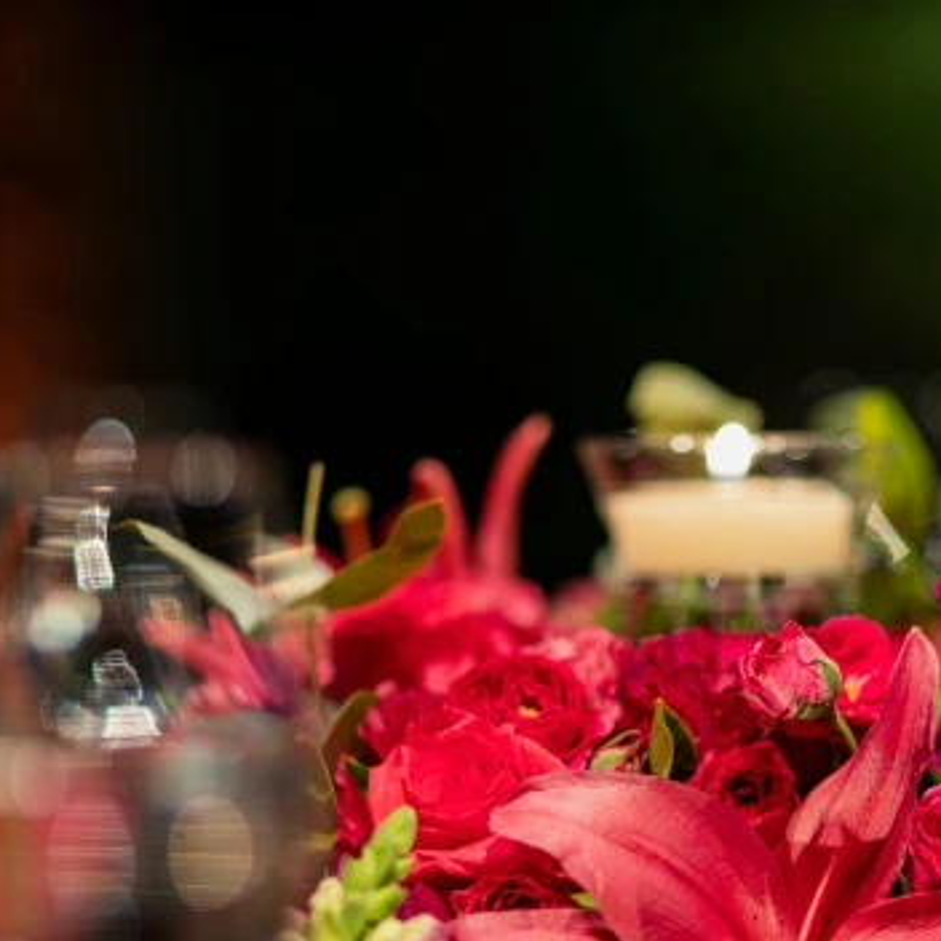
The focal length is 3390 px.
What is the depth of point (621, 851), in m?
0.711
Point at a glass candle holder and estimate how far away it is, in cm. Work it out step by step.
Location: (731, 525)
Opposite edges: (602, 514), (864, 530)
Apparent span = √((864 − 602)² + (530 − 514)²) = 262 px
Real span ≈ 7.6 cm
Distance = focal length × real span ÷ apparent span = 3390 × 7.6 ÷ 262 = 98.3 cm
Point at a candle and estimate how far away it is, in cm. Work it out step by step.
Location: (731, 527)
Opposite edges: (605, 522), (854, 530)
Apparent span = √((854 − 605)² + (530 − 522)²) = 249 px
Real span ≈ 7.2 cm
Distance = focal length × real span ÷ apparent span = 3390 × 7.2 ÷ 249 = 98.0 cm
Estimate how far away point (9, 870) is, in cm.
79.9
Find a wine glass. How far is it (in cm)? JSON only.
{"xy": [81, 814], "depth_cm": 77.8}
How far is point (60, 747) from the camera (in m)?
0.785
